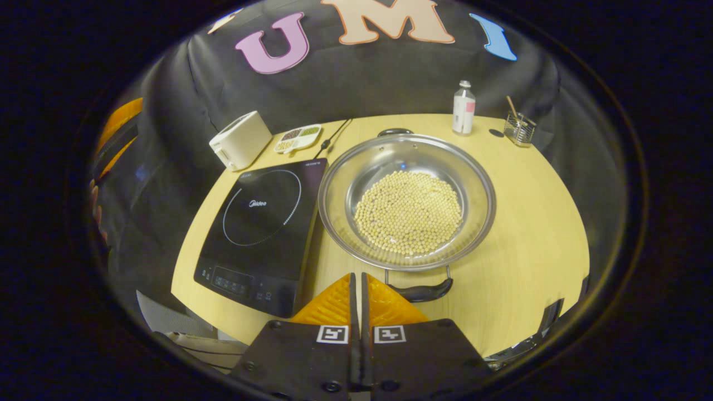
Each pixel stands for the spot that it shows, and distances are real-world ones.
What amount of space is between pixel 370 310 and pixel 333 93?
0.679m

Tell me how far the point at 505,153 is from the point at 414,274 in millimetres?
463

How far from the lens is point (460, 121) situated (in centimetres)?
40.4

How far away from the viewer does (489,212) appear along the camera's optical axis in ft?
0.699

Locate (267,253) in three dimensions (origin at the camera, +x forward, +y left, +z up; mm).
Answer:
(246, 140, -86)

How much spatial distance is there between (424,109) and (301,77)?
1.530 ft

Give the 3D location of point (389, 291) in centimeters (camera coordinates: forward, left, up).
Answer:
(11.2, -2.3, -7.0)

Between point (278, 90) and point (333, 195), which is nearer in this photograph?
point (333, 195)

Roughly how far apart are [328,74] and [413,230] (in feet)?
1.968

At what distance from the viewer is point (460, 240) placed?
235 millimetres

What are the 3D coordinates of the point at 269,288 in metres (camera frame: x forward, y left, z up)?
(0.206, 0.124, -0.134)

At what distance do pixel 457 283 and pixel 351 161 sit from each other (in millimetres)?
307

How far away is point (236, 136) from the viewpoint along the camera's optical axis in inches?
17.18

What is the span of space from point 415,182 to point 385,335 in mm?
319

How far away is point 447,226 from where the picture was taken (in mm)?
270

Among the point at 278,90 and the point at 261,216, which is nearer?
the point at 261,216

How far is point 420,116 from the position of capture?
0.558 meters

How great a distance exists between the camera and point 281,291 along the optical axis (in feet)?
0.664

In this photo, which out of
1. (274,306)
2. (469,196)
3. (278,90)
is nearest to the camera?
(274,306)

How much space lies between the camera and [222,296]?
0.244 m

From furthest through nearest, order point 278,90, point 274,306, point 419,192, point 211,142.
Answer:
point 278,90, point 211,142, point 419,192, point 274,306

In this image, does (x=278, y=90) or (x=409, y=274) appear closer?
(x=409, y=274)

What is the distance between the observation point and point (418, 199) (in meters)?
0.317
